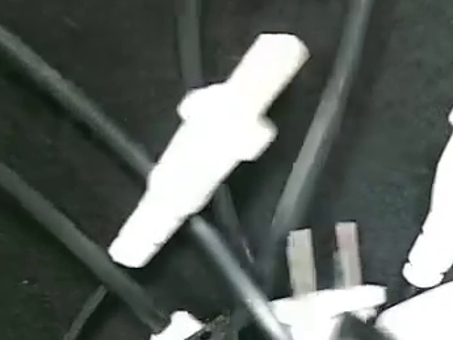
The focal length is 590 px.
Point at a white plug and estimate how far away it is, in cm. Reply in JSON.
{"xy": [223, 130], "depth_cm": 11.8}
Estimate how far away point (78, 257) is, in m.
0.134
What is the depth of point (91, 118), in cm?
12.5
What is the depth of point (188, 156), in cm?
12.0
